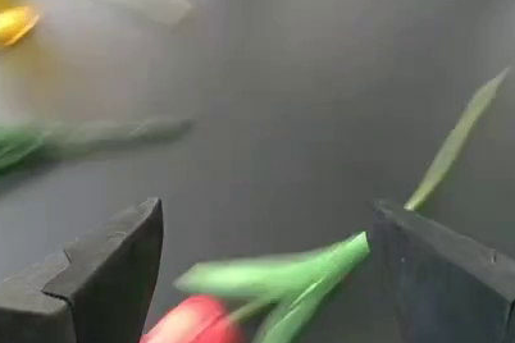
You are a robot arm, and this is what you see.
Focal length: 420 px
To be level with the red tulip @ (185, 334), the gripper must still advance 5.5 centimeters.
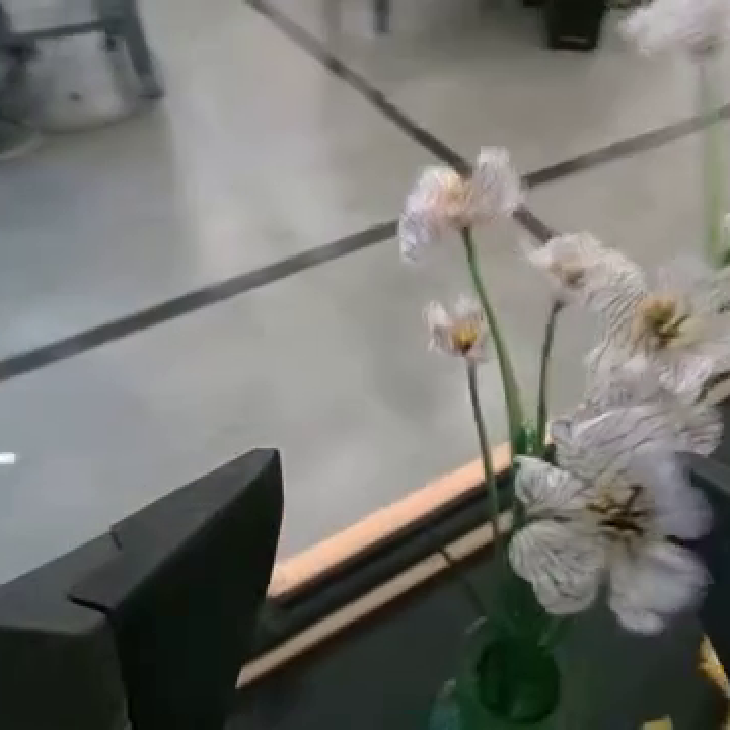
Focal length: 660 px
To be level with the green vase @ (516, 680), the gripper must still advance 11.3 centimeters.
